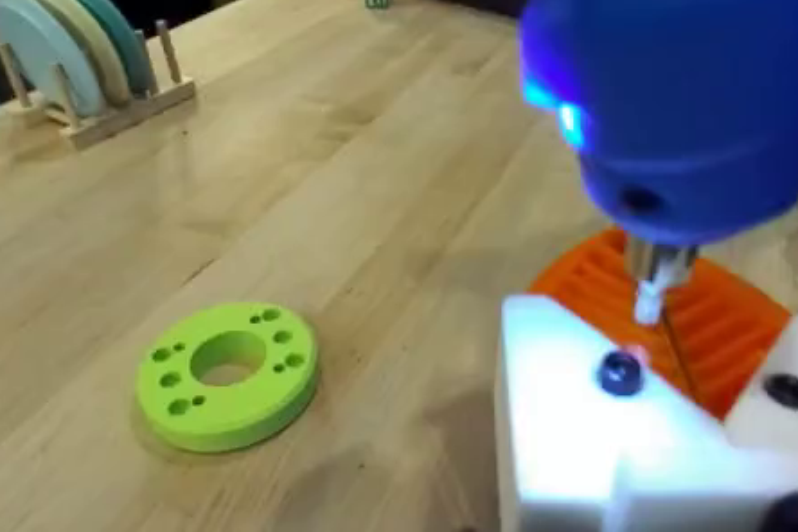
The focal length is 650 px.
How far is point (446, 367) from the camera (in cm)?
36.6
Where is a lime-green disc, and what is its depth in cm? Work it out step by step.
Pixel: (214, 408)
Endpoints: (137, 378), (317, 378)
Size in pixels = 317 - 137 = 180 px
Physical size ≈ 8.8 cm
Depth = focal length * physical size / size in pixels = 650 * 8.8 / 180 = 31.8 cm
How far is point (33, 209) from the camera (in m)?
0.471
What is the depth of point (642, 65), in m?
0.078
